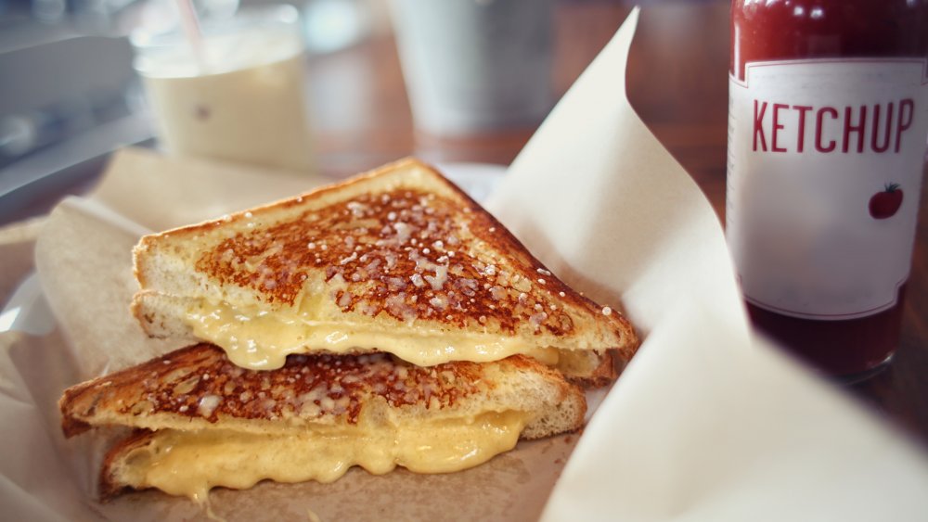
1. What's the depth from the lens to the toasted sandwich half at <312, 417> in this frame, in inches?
roughly 11.3 inches
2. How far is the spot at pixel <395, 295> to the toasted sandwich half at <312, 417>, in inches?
roughly 1.6 inches
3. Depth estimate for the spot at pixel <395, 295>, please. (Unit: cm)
roughly 29.0 centimeters
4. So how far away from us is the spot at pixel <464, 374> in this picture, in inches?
roughly 11.6 inches
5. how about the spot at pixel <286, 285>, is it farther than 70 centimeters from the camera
no
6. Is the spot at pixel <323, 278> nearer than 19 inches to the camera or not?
yes
